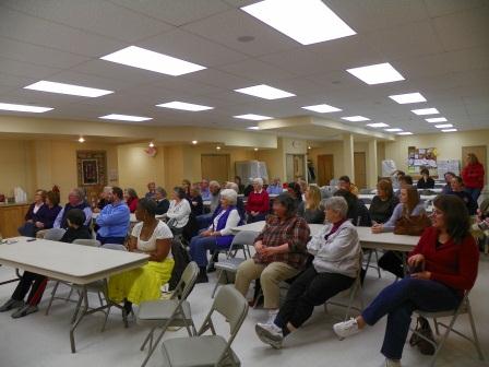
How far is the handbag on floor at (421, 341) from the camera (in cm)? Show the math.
Endpoints: (422, 316), (422, 354)
Actual size ≈ 28.0 cm
Size in pixels = 354 - 316 = 38 px
Focal length ≈ 370 px
Depth = focal length * actual size / size in pixels = 370 * 28.0 / 38 = 272.6 cm
